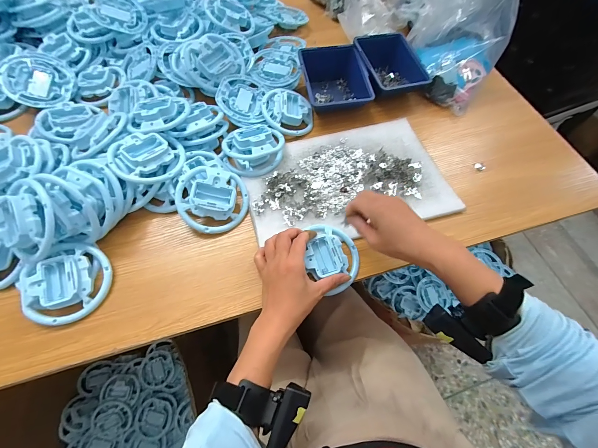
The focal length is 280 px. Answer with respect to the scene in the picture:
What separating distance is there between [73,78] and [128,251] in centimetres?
37.3

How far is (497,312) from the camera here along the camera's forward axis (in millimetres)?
269

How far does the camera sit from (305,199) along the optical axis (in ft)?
1.441

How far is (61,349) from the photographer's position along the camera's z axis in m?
0.338

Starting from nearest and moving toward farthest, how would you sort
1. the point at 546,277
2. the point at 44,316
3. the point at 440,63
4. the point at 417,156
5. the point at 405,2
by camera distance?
1. the point at 44,316
2. the point at 417,156
3. the point at 440,63
4. the point at 405,2
5. the point at 546,277

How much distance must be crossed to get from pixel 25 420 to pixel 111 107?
74.5 cm

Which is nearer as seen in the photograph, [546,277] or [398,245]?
[398,245]

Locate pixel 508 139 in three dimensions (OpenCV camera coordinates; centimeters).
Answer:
(47.6, -19.2, 62.3)

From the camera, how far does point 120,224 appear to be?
0.416 meters

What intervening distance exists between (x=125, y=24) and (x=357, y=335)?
0.752 metres

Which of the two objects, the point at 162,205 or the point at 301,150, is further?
the point at 301,150

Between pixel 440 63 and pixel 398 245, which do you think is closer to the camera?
pixel 398 245

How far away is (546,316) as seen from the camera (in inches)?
10.28

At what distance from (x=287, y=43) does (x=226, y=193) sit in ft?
1.359

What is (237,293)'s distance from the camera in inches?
14.99

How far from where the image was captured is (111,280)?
1.241ft

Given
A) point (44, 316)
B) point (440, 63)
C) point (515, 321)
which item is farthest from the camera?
point (440, 63)

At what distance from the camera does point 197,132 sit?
1.482ft

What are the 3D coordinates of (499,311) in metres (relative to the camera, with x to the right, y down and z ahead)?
(0.197, 0.085, 0.267)

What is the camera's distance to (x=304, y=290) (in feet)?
1.119

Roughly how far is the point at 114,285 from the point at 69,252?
2.99 inches

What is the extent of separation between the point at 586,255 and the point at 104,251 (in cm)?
160.6

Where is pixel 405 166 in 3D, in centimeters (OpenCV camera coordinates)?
(18.3, -9.9, 47.2)
